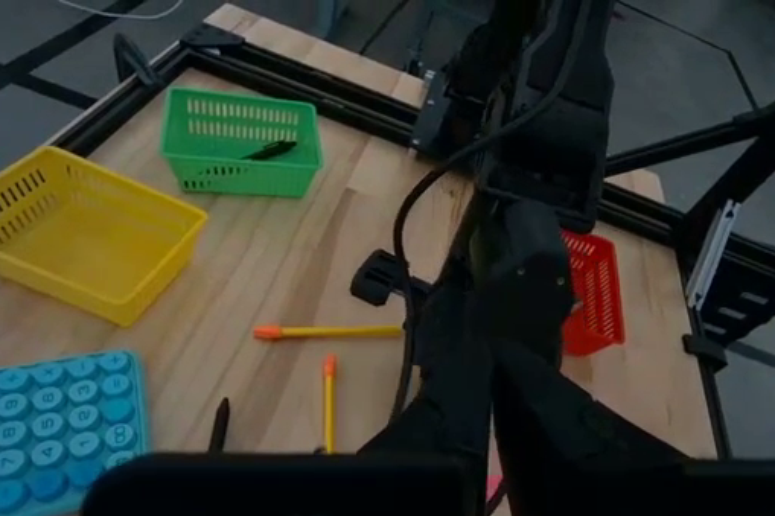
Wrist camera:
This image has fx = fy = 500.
Input: If you had to move the blue calculator near <55, 416> by hand to line it up with the gripper, which sideways direction in the image would you move it?
Output: right
Input: Should the gripper move right or left so that it ends up closer to the yellow pencil near <332, 358>?
Output: left
Input: Which vertical image direction should the gripper follow to line up with the blue calculator near <55, 416>?
Output: down
